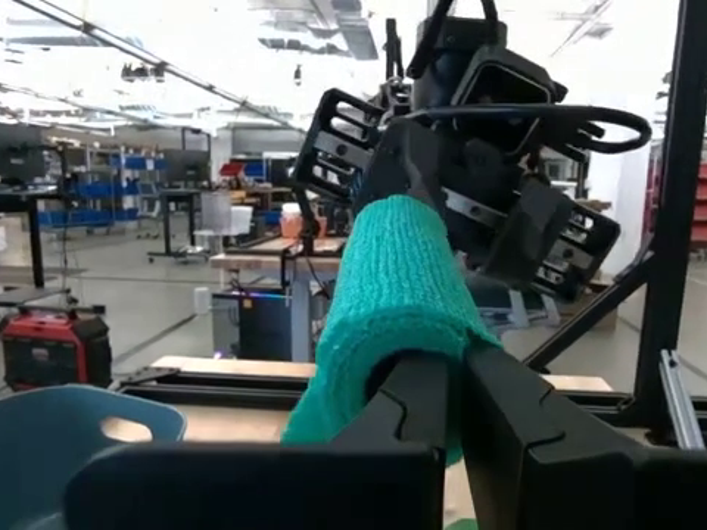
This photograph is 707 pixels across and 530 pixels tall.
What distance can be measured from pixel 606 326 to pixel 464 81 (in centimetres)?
369.0

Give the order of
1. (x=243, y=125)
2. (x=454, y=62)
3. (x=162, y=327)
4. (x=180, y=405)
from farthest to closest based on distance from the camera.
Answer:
(x=243, y=125)
(x=162, y=327)
(x=180, y=405)
(x=454, y=62)

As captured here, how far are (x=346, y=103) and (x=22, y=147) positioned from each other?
13.972 ft

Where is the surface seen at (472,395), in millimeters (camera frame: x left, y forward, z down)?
(-20, 79, 22)

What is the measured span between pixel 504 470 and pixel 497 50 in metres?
0.249

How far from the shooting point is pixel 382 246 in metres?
0.126

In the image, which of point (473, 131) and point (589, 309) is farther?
point (589, 309)

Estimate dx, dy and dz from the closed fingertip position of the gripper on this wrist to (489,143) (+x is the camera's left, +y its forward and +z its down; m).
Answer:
(-0.057, 0.158, -0.089)

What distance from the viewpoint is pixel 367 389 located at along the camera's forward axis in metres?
0.091

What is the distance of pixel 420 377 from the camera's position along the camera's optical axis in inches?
3.03

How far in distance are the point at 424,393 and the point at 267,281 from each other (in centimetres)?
239.2

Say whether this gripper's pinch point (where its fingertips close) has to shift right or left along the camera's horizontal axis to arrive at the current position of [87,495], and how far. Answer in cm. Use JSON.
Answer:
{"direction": "left", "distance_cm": 4.0}

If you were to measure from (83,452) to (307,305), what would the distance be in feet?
5.738

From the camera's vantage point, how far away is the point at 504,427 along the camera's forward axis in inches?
2.51

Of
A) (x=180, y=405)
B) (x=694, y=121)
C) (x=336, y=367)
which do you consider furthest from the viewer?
(x=180, y=405)

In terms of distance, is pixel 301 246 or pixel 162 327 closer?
pixel 301 246

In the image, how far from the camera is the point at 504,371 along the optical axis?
0.078m

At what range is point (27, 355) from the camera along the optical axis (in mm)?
2431

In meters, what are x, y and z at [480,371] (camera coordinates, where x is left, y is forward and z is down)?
(-0.022, 0.078, 0.018)

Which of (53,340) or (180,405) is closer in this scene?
(180,405)

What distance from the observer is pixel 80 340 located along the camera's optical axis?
7.664 feet

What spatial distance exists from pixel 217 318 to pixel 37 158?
235.9 cm

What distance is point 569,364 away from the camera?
2796 mm

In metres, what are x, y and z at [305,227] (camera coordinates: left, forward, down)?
(0.212, 2.219, -0.171)

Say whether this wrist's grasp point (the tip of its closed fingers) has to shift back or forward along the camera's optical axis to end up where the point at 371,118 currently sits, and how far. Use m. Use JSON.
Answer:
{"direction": "forward", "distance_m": 0.157}

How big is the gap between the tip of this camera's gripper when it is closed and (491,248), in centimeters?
16.7

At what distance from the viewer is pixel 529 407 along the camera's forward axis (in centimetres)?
6.6
